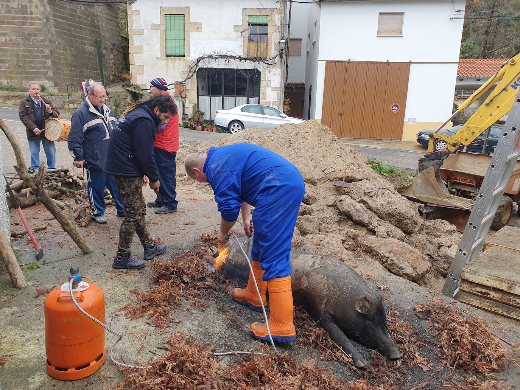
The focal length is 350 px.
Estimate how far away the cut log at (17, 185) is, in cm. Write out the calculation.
Opposite edges: (10, 187), (25, 184)
True size ~ 16.9 cm
Size in pixels = sqrt((25 - 10)**2 + (187 - 184)**2) = 15 px
Distance from the camera = focal length * true size / size in pixels = 350 * 16.9 / 15 = 394.3 cm
